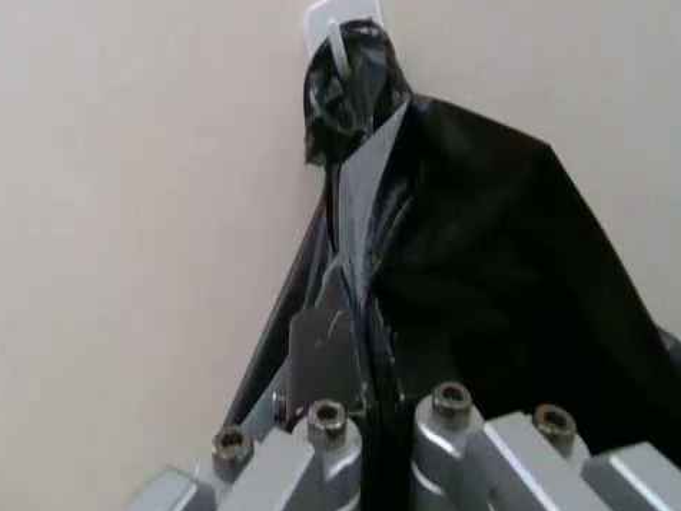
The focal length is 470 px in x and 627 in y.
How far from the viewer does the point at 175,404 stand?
1.074 feet

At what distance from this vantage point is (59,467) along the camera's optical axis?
0.357 m

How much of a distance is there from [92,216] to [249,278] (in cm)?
13.8

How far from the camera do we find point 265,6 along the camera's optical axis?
1.033 feet

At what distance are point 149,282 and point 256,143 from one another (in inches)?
4.38

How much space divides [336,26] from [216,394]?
19.8cm

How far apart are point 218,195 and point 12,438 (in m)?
0.254

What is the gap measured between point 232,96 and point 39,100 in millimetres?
176

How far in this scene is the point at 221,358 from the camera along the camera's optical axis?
0.319 meters

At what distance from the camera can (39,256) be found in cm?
35.7

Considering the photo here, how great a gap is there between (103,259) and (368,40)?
23.3 centimetres

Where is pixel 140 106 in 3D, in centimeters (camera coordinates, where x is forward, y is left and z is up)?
(33.9, 14.9, 8.4)

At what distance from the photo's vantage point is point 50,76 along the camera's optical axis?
0.360 m

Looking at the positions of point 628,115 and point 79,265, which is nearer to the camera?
point 628,115

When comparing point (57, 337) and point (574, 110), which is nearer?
point (574, 110)

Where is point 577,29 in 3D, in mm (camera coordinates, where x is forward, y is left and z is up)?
(263, -126, 90)

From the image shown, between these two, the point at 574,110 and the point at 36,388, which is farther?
the point at 36,388

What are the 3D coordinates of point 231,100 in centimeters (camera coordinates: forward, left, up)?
(32.2, 7.7, 8.1)

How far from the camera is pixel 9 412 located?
371 mm

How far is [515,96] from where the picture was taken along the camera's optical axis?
272 mm

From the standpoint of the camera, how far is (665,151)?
255 millimetres
